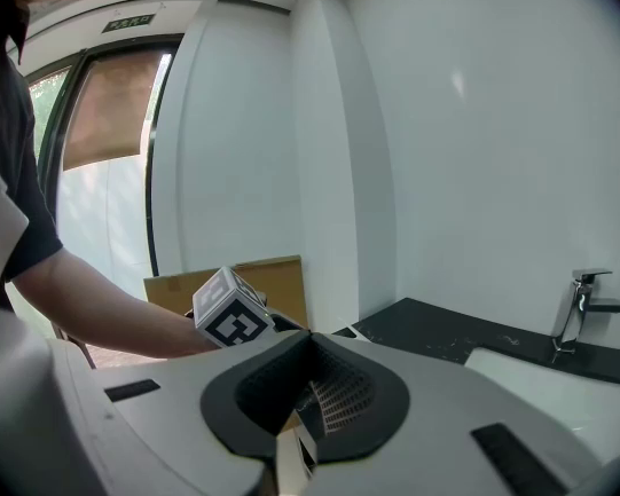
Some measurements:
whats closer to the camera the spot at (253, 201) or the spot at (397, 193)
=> The spot at (397, 193).
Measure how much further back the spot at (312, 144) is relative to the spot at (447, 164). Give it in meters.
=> 0.21 metres.
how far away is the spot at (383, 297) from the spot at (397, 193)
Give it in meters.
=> 0.38 metres.
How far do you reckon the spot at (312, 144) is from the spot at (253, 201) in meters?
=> 0.31 metres.
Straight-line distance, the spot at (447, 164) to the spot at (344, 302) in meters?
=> 0.56 metres.
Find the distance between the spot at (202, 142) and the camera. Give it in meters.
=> 0.55 metres.
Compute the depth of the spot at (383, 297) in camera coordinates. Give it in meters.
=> 0.58 metres.
